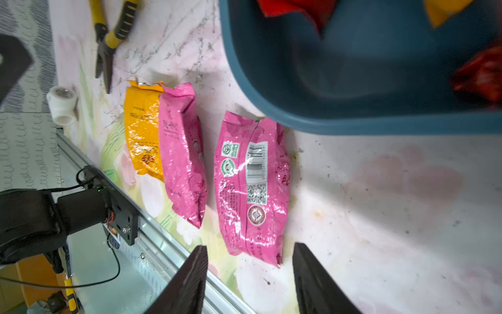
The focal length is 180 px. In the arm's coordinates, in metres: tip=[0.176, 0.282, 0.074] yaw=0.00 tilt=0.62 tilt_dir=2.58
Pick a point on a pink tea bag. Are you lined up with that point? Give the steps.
Pink tea bag: pixel (251, 159)
Going straight down, the gripper lands at: (281, 215)
Offset right in the image ~ -0.022 m
Offset up in the image ~ 0.040 m
Image right, in the arm's axes = (cos(yaw), sin(yaw)) = (cos(0.00), sin(0.00)) = (1.000, 0.000)
Image up, in the arm's axes = (-sin(yaw), cos(yaw)) = (0.000, 1.000)
Move = offset right * image right + offset up * image up = -0.022 * (1.000, 0.000) + 0.040 * (0.000, 1.000) = (-0.022, 0.040) m
Goal = tip + move = (0.176, 0.282) + (-0.022, 0.040) = (0.154, 0.322) m
Distance to move = sqrt((-0.022)**2 + 0.040**2) = 0.046 m
Lined up (within 0.02 m)? 0.046 >= 0.02, so no
